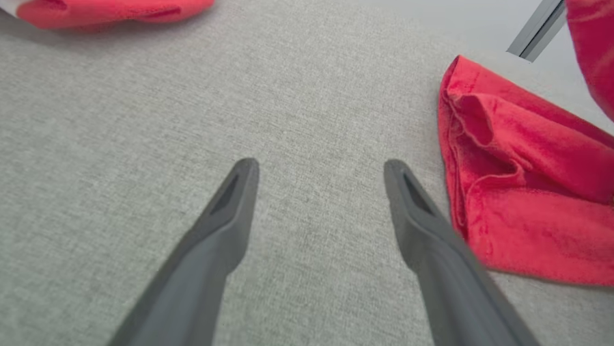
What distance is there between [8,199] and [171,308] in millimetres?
128

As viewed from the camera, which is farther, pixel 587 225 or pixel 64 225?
pixel 587 225

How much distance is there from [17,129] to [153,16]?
0.101m

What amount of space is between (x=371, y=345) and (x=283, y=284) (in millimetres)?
44

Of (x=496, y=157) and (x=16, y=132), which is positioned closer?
(x=16, y=132)

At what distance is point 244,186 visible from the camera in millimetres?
95

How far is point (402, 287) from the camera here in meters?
0.153

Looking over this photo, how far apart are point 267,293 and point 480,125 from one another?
149 mm

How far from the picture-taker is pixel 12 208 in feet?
0.472

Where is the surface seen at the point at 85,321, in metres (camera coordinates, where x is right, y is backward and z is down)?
(-0.080, -0.127, 0.053)

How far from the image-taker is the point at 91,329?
0.414 ft

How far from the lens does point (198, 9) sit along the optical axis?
23.3cm

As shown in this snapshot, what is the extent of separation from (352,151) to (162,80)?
120 millimetres

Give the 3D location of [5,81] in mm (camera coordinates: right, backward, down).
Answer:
(-161, -179, -49)

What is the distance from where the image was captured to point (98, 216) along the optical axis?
0.482 ft

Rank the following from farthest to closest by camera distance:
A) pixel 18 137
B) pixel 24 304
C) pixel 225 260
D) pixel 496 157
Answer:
pixel 496 157 > pixel 18 137 > pixel 24 304 > pixel 225 260

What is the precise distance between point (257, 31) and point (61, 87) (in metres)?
0.134

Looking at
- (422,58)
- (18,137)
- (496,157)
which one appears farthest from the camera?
(422,58)

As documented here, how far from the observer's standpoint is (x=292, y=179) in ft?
0.572

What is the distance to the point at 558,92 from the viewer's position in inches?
12.30

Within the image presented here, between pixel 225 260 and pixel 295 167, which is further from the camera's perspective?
pixel 295 167

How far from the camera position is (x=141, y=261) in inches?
5.52

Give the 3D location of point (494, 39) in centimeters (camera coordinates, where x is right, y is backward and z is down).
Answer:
(38.1, -62.8, -27.1)
